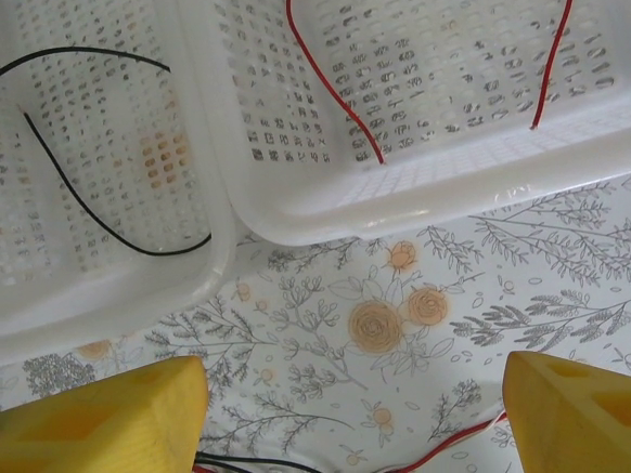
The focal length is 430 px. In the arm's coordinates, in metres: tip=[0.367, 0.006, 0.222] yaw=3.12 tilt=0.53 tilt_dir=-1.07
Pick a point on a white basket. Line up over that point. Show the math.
White basket: pixel (76, 288)
Where the gripper would land: (436, 268)
Offset right in the image ≈ -0.313 m
Offset up in the image ≈ -0.022 m
Image right, in the arm's axes = (cos(yaw), sin(yaw)) = (cos(3.12), sin(3.12)) = (-1.000, 0.022)
Image up, in the arm's axes = (-sin(yaw), cos(yaw)) = (-0.022, -1.000)
Move = offset right × image right + offset up × image up = -0.313 × (-1.000, 0.022) + (-0.022) × (-0.022, -1.000) = (0.313, 0.015) m
Target = tip + move = (0.367, 0.006) + (0.313, 0.015) = (0.680, 0.021) m
Distance to move = √(0.313² + 0.015²) = 0.313 m
Lined up before moving (within 0.02 m)? 0.313 ≥ 0.02, so no
